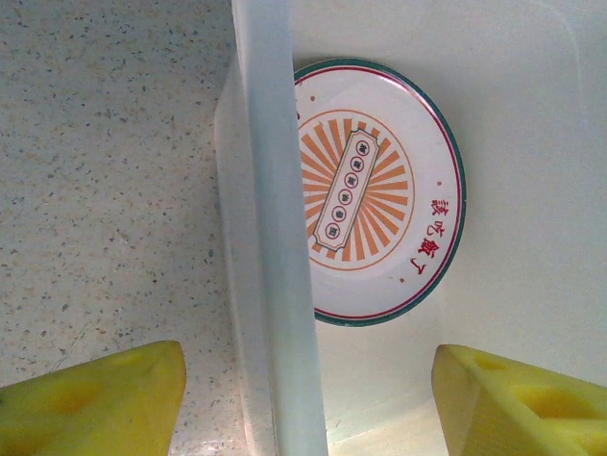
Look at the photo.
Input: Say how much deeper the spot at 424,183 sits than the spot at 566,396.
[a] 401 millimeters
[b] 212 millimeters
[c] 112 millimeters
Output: [b] 212 millimeters
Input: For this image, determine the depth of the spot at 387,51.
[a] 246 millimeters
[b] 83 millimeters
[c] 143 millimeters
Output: [a] 246 millimeters
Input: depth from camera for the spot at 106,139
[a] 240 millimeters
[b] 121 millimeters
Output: [a] 240 millimeters
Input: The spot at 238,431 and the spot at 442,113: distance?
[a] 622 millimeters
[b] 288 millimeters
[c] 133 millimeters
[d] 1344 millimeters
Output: [b] 288 millimeters
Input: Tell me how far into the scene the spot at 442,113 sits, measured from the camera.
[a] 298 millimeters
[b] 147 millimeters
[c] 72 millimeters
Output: [a] 298 millimeters
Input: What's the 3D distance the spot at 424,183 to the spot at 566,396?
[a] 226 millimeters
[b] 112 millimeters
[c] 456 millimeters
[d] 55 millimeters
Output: [a] 226 millimeters
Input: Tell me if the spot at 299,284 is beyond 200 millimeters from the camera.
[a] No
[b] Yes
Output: [a] No
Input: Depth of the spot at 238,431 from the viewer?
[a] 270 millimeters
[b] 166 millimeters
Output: [a] 270 millimeters
